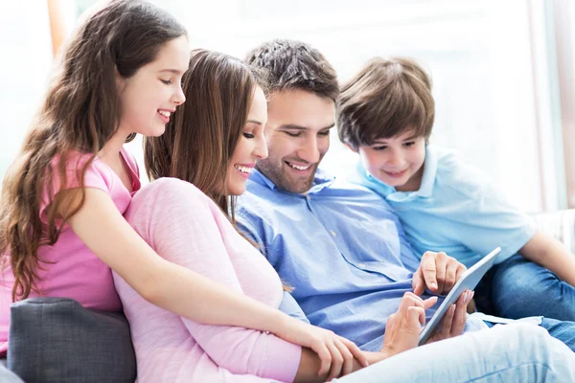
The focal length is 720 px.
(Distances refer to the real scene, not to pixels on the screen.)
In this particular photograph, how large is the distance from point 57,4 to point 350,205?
1630 millimetres

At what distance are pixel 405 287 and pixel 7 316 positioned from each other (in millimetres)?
886

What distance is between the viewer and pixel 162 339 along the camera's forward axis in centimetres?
117

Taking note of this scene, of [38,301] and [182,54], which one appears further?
[182,54]

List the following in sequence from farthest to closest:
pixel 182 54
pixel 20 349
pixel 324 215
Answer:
pixel 324 215 > pixel 182 54 > pixel 20 349

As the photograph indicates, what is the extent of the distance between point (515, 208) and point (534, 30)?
1011mm

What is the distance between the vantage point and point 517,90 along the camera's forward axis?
276 cm

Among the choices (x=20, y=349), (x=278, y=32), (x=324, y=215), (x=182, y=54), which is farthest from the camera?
(x=278, y=32)

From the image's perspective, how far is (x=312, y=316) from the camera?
1579mm

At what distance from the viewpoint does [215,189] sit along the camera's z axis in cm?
143

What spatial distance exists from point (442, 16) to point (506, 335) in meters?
2.12

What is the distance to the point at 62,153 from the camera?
1181 millimetres

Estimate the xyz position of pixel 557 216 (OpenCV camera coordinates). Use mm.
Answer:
(871, 82, 2336)

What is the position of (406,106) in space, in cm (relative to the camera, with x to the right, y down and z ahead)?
(32, -23, 197)

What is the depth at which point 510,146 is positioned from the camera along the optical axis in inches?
109

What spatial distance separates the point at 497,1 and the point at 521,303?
1.35 meters

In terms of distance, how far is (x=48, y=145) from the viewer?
1.20 meters

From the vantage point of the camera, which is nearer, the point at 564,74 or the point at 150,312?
the point at 150,312

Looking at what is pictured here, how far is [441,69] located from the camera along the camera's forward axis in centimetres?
309

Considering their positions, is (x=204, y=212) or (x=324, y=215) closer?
(x=204, y=212)

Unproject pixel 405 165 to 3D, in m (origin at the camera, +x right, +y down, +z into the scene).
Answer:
(0.33, -0.07, 2.00)

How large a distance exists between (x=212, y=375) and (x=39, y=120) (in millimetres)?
540

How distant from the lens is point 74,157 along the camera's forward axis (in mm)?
1187
